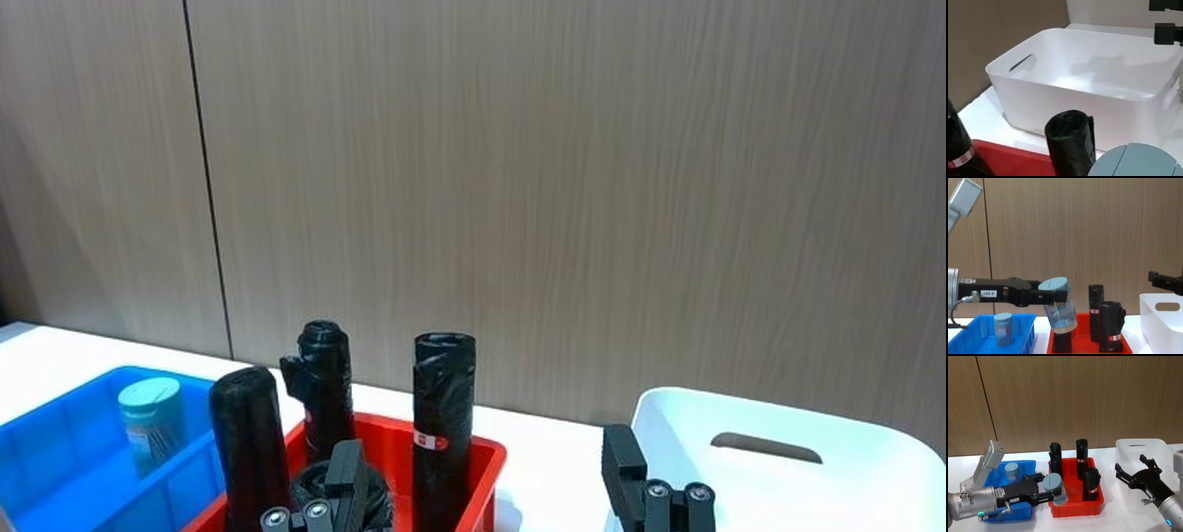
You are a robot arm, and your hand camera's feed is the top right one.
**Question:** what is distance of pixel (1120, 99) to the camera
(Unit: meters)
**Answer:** 0.440 m

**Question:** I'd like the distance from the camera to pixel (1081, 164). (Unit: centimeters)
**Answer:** 33.1 cm

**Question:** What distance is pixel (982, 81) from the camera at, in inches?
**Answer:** 29.1 in

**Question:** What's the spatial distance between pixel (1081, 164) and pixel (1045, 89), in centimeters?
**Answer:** 19.0 cm

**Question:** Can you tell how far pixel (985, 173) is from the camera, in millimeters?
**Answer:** 437 mm

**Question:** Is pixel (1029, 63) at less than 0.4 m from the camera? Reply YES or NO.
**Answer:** NO

